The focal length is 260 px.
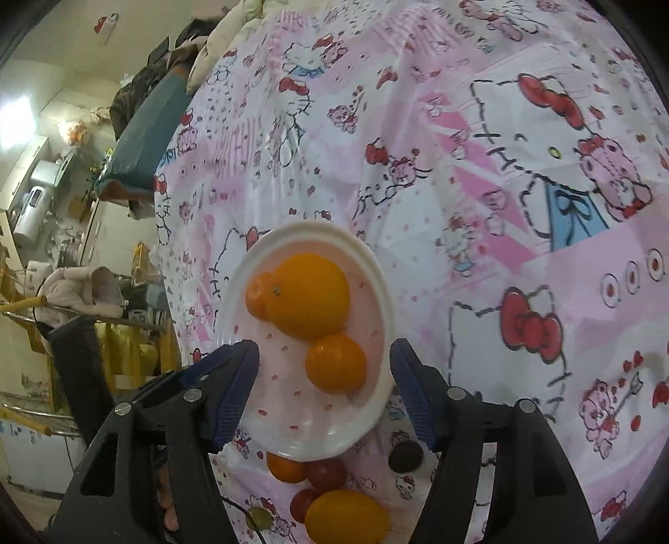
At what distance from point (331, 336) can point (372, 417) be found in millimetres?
62

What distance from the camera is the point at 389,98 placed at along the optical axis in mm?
178

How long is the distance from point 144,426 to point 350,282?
0.160 metres

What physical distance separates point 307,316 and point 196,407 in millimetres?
106

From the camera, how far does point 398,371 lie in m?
0.100

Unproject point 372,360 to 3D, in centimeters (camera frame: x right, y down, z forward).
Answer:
(3.3, 5.6, 17.0)

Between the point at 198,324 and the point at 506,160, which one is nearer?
the point at 506,160

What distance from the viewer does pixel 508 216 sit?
0.116m

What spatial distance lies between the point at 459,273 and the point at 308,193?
0.487 feet

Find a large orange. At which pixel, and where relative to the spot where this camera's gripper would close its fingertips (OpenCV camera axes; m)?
(310, 289), offset (-0.011, -0.030, 0.040)

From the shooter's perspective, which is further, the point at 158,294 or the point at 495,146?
the point at 158,294

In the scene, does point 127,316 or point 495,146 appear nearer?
point 495,146

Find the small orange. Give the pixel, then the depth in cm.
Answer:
[335,363], 15.9 cm

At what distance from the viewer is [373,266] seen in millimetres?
167

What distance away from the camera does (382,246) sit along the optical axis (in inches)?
7.10

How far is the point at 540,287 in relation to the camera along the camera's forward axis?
100 mm

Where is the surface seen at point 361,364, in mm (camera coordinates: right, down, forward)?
(25, 57, 163)

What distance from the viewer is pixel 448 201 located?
149 mm

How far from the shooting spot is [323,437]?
0.549ft
